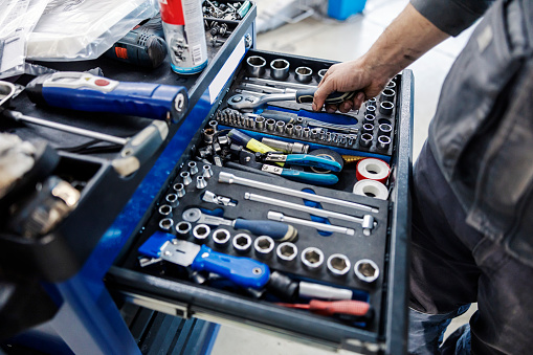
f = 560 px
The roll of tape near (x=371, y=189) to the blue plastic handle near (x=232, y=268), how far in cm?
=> 27.3 centimeters
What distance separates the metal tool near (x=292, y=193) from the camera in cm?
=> 83.8 centimeters
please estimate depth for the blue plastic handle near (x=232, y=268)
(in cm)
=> 72.9 centimeters
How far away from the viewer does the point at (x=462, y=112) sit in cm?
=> 70.9 centimeters
